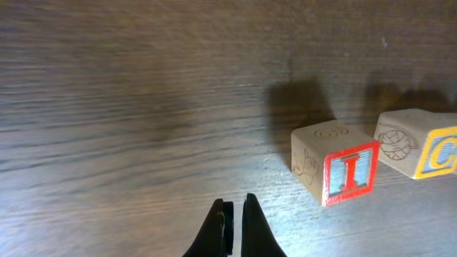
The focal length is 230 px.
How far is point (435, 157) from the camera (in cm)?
12.3
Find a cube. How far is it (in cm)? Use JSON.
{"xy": [335, 152], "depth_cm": 10.3}
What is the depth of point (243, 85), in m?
0.113
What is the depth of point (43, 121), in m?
0.096
